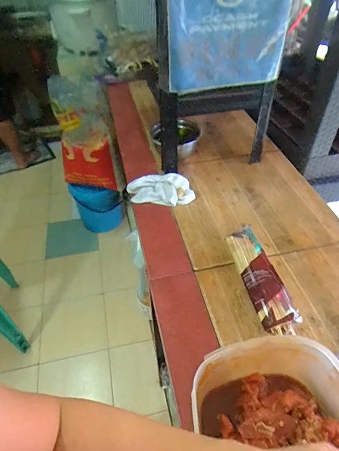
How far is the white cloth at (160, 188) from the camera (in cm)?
87.6
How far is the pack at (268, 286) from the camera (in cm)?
65.9
